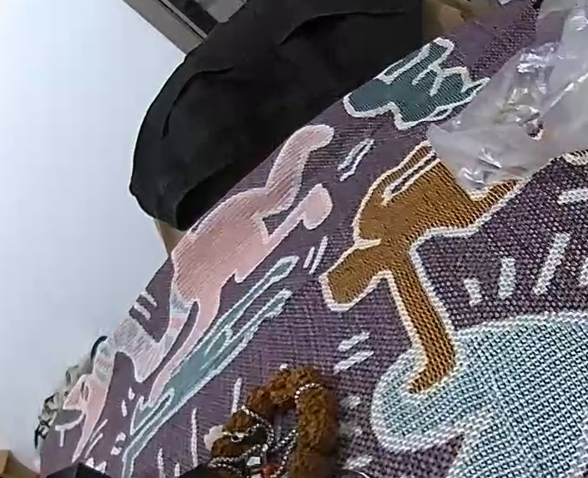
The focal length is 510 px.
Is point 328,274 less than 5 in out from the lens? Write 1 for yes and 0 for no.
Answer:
0
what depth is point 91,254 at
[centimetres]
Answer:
I'd say 186.3 cm.
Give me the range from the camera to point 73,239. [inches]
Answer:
Roughly 72.0 in.
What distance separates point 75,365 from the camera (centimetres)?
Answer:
198.1 cm.
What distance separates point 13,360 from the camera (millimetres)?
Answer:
Somewhere near 2012 mm.
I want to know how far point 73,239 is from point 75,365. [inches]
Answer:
I'd say 21.2 in.
